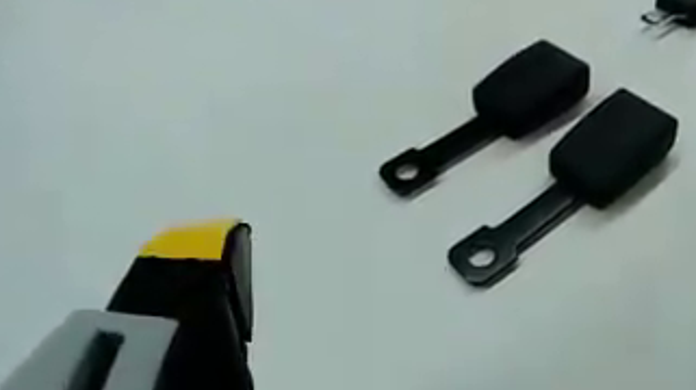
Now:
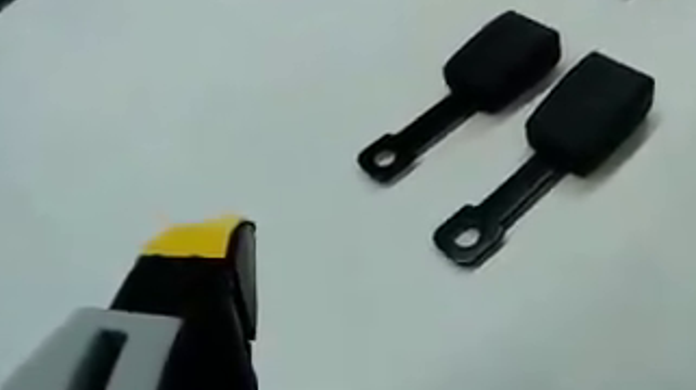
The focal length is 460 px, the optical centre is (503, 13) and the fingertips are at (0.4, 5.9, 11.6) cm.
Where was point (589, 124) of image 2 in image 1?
[610, 159]
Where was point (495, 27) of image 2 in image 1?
[527, 54]
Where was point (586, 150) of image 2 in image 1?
[605, 184]
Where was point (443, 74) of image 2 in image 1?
[471, 96]
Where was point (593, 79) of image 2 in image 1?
[618, 115]
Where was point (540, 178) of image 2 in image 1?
[559, 207]
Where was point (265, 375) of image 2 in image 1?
[261, 375]
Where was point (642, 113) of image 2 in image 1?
[664, 152]
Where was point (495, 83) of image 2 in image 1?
[522, 110]
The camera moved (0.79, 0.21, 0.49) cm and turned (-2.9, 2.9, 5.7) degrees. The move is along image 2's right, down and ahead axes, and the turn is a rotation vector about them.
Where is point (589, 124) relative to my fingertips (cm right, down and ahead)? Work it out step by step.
Match in image 1: (610, 159)
Lens distortion: small
With the camera's turn undone = (610, 159) rotated by (2.9, -2.9, -5.7) degrees = (597, 122)
Disparity in x = 597 − 589 = 8 px, too small to triangulate
Estimated depth ≈ 24.5 cm
Right of the camera ≈ 4.7 cm
Down from the camera ≈ 6.1 cm
From the fingertips = (right, down, depth) − fingertips = (4.7, 6.1, 24.5) − (0.4, 5.9, 11.6) = (4.3, 0.2, 12.9) cm
Is that point where the fingertips would close? no
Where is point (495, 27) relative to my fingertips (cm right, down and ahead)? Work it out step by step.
Match in image 1: (527, 54)
Lens distortion: small
With the camera's turn undone = (527, 54) rotated by (2.9, -2.9, -5.7) degrees = (506, 29)
Disparity in x = 506 − 495 = 11 px
Pixels from centre = 506 − 503 = 3 px
Depth = (focal length × move right − pixels from centre × move ahead) / disparity = (460 × 0.79 − 3 × 0.49) / 11 = (363.4 − 1.47) / 11 = 361.93 / 11 = 32.9 cm
Right of the camera = (x − centre x) × depth / focal length = (495 − 503) × 32.9 / 460 = -0.6 cm
Down from the camera = (y − centre y) × depth / focal length = (27 − 13) × 32.9 / 460 = 1.0 cm
From the fingertips = (right, down, depth) − fingertips = (-0.6, 1.0, 32.9) − (0.4, 5.9, 11.6) = (-1.0, -4.9, 21.3) cm
Is that point where the fingertips would close? no
